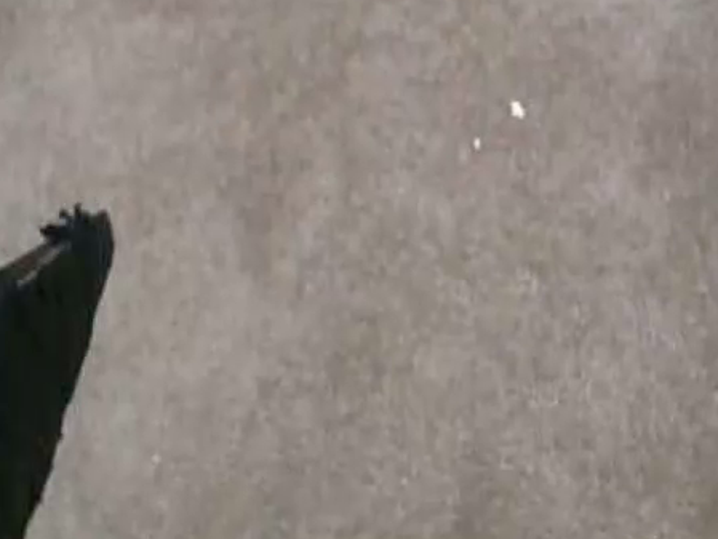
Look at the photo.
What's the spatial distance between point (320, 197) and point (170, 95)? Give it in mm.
Roughly 131 mm
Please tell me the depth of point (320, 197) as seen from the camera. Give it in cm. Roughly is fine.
Roughly 41 cm
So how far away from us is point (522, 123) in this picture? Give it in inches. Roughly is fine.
Roughly 16 in
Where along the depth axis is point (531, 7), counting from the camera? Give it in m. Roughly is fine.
Roughly 0.45 m
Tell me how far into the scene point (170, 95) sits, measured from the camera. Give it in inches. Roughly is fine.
Roughly 19 in
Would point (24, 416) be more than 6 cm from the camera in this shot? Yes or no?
Yes
